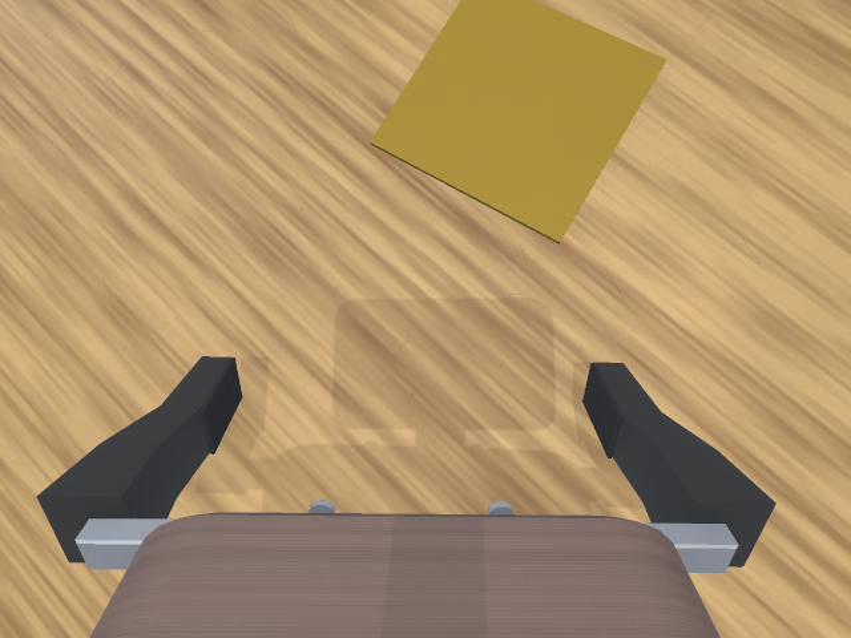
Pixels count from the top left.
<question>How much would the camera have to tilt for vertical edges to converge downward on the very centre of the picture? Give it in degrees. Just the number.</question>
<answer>11</answer>
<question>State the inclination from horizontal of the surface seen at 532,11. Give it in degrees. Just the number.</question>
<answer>0</answer>
